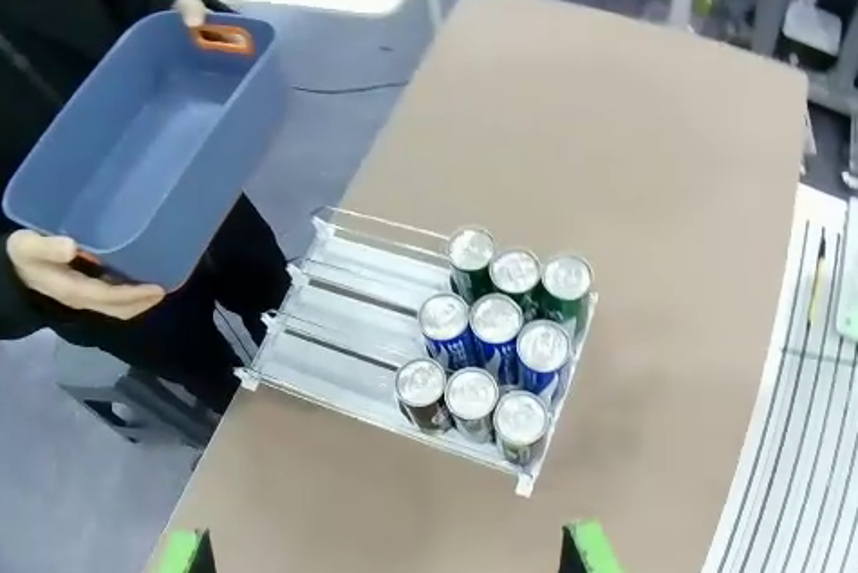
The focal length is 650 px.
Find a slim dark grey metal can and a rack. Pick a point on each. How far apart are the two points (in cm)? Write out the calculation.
Slim dark grey metal can: at (521, 413), depth: about 60.2 cm
Rack: at (344, 329), depth: about 80.8 cm
Offset in the image plane: about 19.8 cm
Depth offset = 80.8 - 60.2 = 20.6 cm
Distance = sqrt(offset in the image plane^2 + depth offset^2) = sqrt(19.8^2 + 20.6^2) = 28.6 cm
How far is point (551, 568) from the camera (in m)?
0.656
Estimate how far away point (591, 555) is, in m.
0.119
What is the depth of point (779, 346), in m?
0.816
